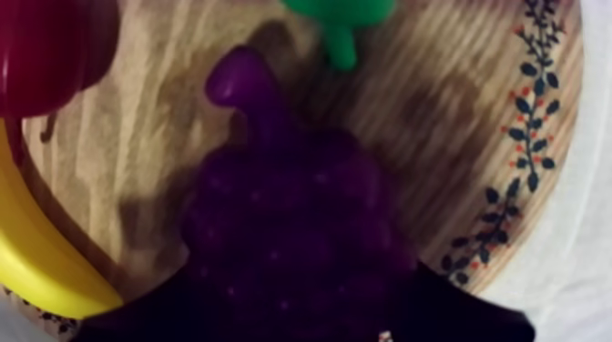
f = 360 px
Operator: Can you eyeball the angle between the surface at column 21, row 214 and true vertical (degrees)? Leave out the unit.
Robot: 10
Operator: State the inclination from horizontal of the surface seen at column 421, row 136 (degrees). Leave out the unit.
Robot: 5
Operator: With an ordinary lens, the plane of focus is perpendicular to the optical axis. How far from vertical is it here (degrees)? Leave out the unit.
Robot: 67
